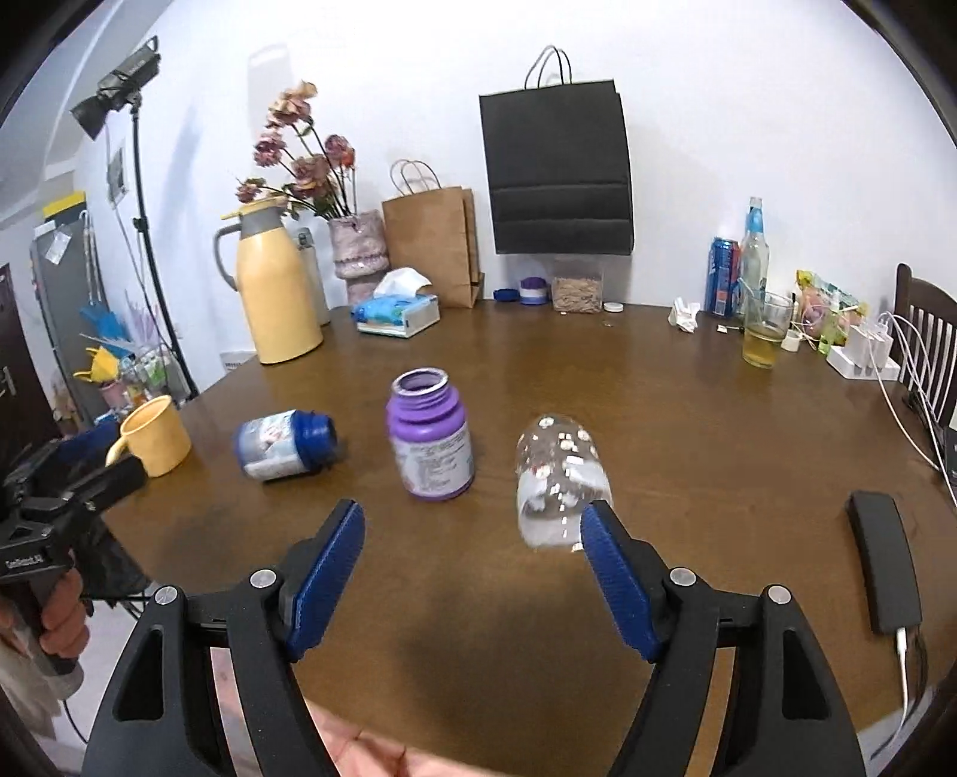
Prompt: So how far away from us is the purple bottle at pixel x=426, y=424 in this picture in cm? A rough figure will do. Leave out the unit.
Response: 27

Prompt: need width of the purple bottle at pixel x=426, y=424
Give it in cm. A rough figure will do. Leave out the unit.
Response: 6

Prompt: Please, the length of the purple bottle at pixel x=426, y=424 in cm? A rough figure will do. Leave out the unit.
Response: 11

